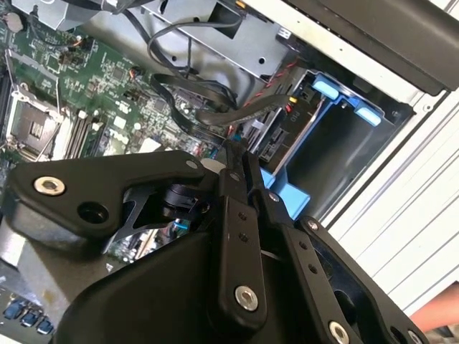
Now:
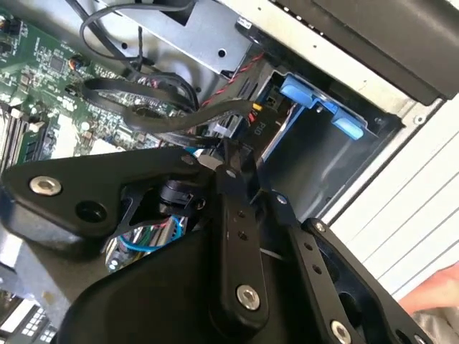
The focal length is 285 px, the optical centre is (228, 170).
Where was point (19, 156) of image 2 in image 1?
[82, 151]
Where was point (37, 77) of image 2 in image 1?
[101, 85]
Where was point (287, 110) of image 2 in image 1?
[318, 103]
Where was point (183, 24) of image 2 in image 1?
[231, 38]
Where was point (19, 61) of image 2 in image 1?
[88, 71]
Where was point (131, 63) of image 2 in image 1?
[180, 72]
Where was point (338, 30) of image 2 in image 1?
[359, 37]
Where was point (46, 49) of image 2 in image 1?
[111, 61]
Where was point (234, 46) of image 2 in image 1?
[273, 54]
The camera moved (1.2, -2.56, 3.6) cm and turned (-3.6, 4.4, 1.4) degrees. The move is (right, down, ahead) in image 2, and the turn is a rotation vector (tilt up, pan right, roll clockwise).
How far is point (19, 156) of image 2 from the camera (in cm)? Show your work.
Match in image 1: (82, 151)
Lens distortion: small
Without the rotation = (82, 151) rotated by (3.6, -4.4, -1.4) degrees = (52, 136)
Parallax in x = 52 - 19 = 33 px
Pixels from centre = 52 - 228 = -176 px
Depth = (focal length * move right - pixels from centre * move ahead) / parallax = (285 * 1.2 - (-176) * 3.6) / 33 = (342 - (-633.6)) / 33 = 975.6 / 33 = 29.6 cm
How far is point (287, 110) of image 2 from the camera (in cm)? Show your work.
Match in image 1: (318, 103)
Lens distortion: small
Without the rotation = (318, 103) rotated by (3.6, -4.4, -1.4) degrees = (294, 83)
Parallax in y = 83 - 110 = -27 px
Pixels from centre = 83 - 170 = -87 px
Depth = (focal length * move down - pixels from centre * move ahead) / parallax = (285 * (-2.56) - (-87) * 3.6) / (-27) = (-729.6 - (-313.2)) / (-27) = -416.4 / (-27) = 15.4 cm
